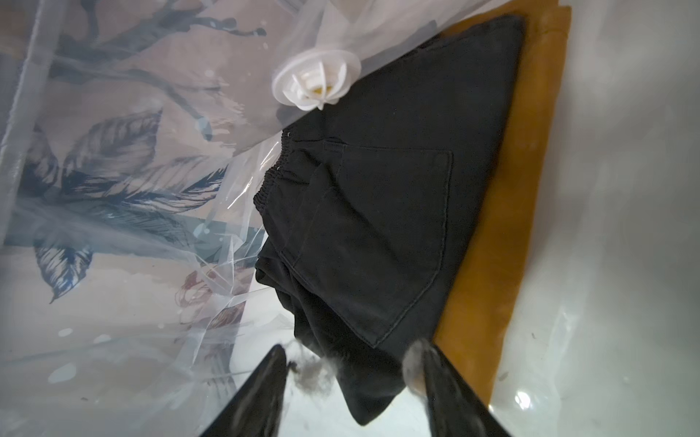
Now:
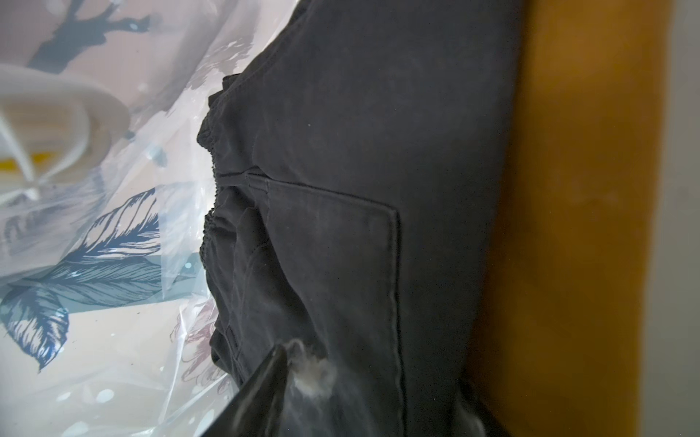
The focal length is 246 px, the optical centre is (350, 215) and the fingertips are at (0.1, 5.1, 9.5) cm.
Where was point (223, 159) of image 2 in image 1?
[303, 130]
